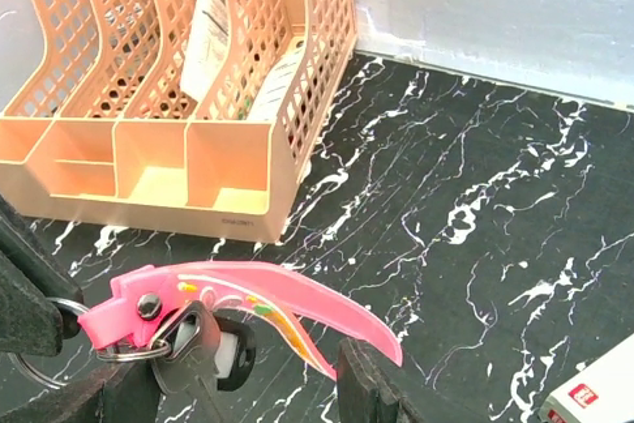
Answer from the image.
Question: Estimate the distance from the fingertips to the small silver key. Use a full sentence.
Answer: From the end effector fingertips to the small silver key it is 1.9cm.

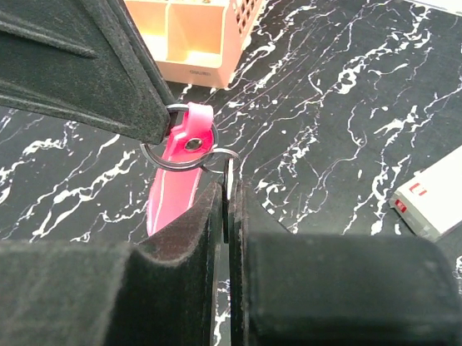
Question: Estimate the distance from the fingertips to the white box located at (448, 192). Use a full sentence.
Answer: From the end effector fingertips to the white box it is 24.7cm.

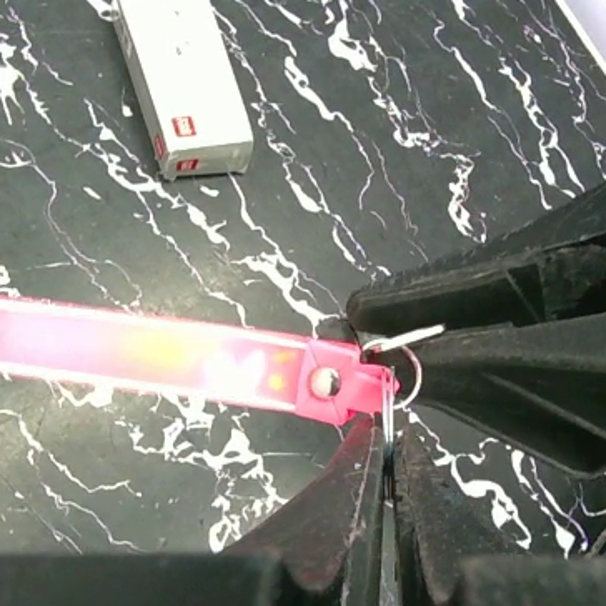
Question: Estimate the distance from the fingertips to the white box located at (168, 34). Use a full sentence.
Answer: From the end effector fingertips to the white box it is 33.9cm.

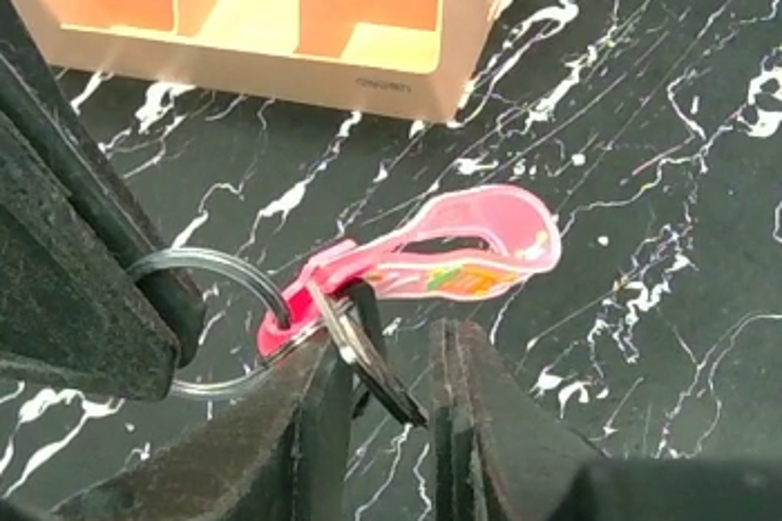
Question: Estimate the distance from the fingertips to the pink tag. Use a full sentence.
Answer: From the end effector fingertips to the pink tag it is 1.5cm.

